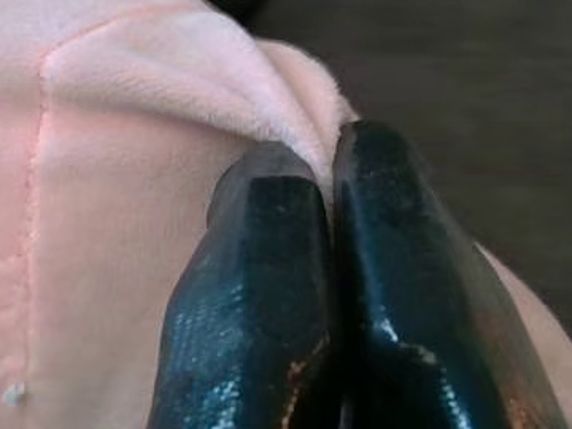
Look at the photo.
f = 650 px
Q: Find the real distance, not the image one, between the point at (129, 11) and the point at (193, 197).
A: About 1.3 in
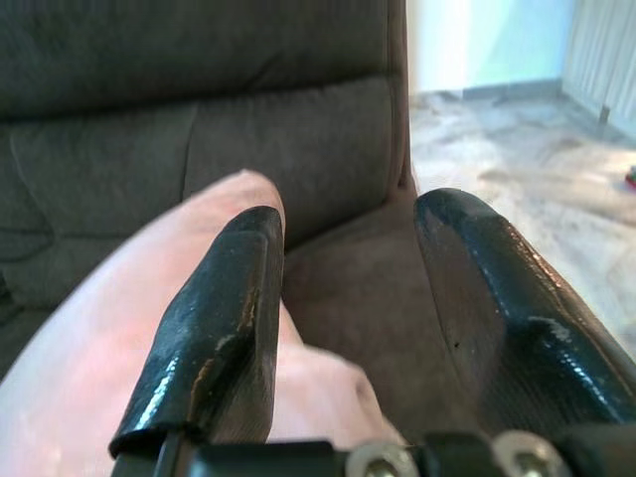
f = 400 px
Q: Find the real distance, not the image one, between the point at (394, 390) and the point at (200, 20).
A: About 18.8 in
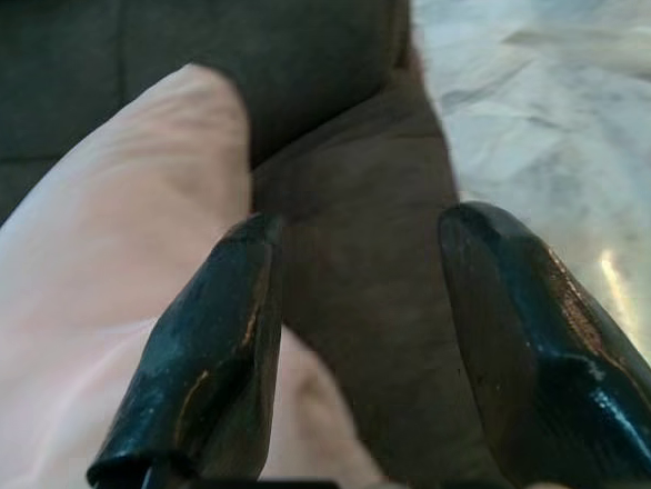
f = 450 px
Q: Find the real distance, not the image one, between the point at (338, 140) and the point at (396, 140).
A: About 2.5 in
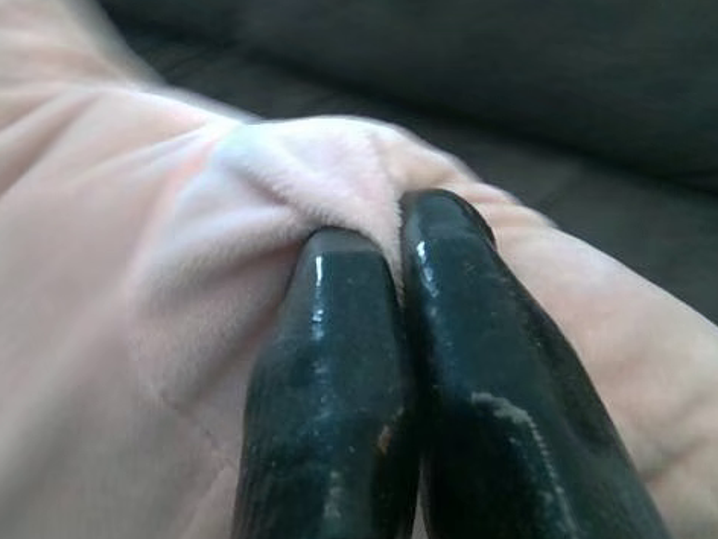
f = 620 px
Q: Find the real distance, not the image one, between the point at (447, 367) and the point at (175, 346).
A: About 1.8 in
